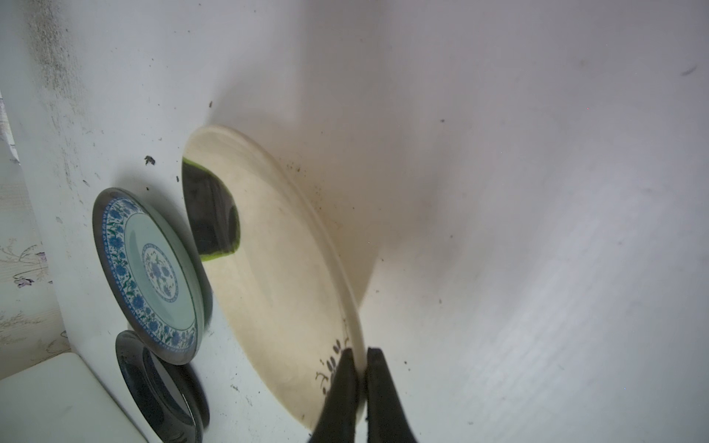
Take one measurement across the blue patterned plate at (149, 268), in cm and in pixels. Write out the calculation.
Actual size ~ 14.7 cm
Opposite edges: (111, 188), (190, 360)
Apparent size = sqrt((190 - 111)**2 + (360 - 188)**2) = 189 px
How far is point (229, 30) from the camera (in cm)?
12.5
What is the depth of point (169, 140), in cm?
17.1
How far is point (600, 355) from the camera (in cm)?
8.9
